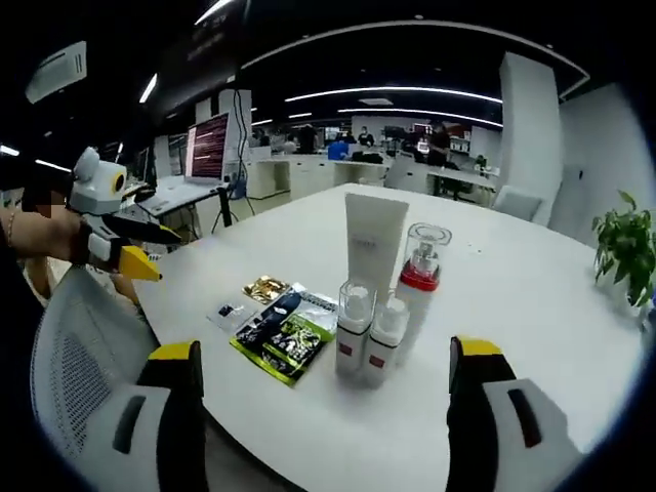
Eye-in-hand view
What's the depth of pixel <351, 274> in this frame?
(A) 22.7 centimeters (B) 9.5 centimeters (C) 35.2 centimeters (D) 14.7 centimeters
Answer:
(A)
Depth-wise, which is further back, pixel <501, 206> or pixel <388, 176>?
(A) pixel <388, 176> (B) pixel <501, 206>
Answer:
(A)
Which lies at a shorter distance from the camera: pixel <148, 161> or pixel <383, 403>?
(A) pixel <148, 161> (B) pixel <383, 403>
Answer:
(B)
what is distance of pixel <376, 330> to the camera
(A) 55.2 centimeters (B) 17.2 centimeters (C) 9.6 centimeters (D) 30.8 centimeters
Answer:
(B)
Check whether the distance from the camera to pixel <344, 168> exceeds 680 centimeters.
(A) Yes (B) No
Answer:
(B)
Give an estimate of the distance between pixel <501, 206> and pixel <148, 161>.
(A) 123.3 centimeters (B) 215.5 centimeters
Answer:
(B)
